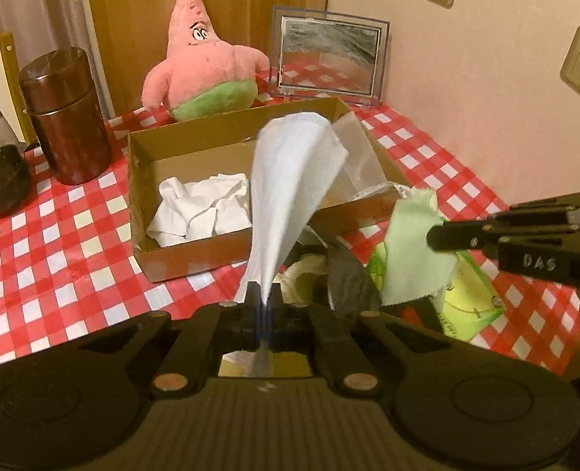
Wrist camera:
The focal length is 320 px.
Is the camera more than 40 centimetres away from point 468,263? (Y/N)
N

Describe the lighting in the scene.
Bright and fairly even

Identify the one closer to the camera: the open cardboard box at pixel 188,144 or the dark reddish-brown cylindrical canister at pixel 66,114.
the dark reddish-brown cylindrical canister

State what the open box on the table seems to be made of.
The open box seems to be made of brown cardboard.

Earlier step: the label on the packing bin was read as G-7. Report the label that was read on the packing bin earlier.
The label on the packing bin was read as G-7.

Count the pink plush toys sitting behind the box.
One

